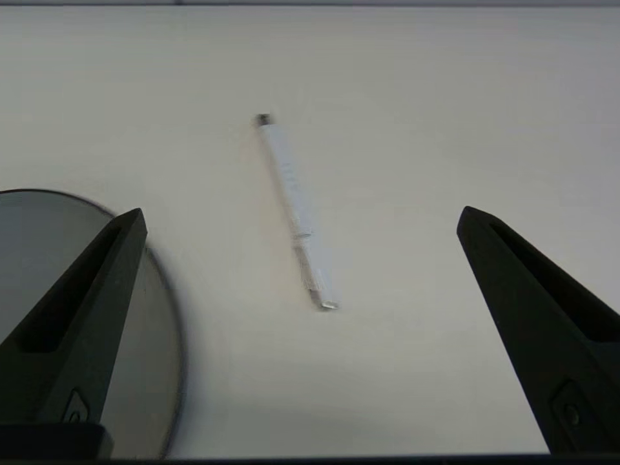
The z-distance from the camera to the pen at [293, 206] is 0.281 metres.
The distance separating the pen at [293, 206] and the surface at [591, 184] is roughly 0.199 metres.
The surface at [381, 144] has a depth from the camera of 0.296 metres.
The distance from the camera to the surface at [582, 106] is 0.308 metres.
The segment joining the surface at [438, 105] and the surface at [162, 119] has a length of 0.200 metres.
